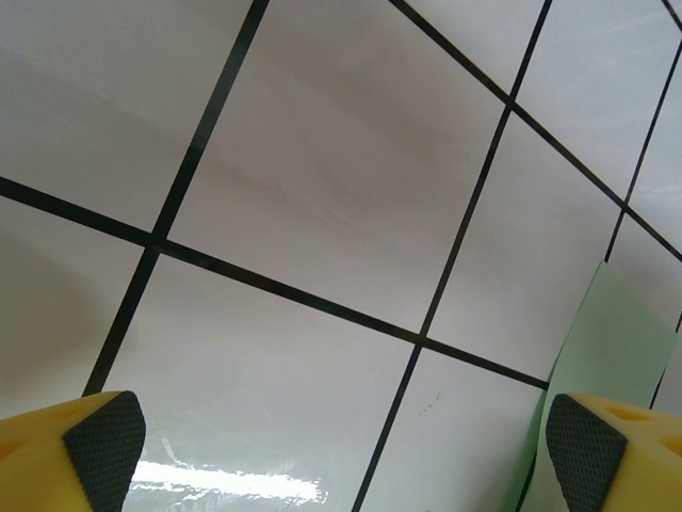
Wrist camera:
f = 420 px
Input: how far between the point at (269,33) and the point at (225,74)
Measure in centimeters. Reply in plain English.
Output: roughly 1.8 centimetres
Input: Distance of the point at (156,264) relative to the point at (311,371)? Measure in centimeters. Reply in plain English.
Output: ~6.0 centimetres
Input: is the point at (311,371) further away than 30 centimetres from cam
Output: No
Input: What distance separates the point at (620,32) from the point at (225,444)? Measure in centimeters. Reply in plain English.
Output: Straight line: 24.1 centimetres.
Input: Compare the point at (620,32) with the point at (269,33): which one is closer to the camera? Reply in plain English.
Output: the point at (269,33)
Input: the depth at the point at (225,444)? Measure in centimeters. Reply in plain English.
Output: About 12.7 centimetres from the camera.
Input: Please identify which of the point at (652,427) and the point at (225,74) is nearest the camera. Reply in plain English.
Output: The point at (652,427) is in front.
Input: At what distance from the camera does the point at (156,264) appear? Measure in centimeters. Reply in plain English.
Output: Depth: 11.1 centimetres.
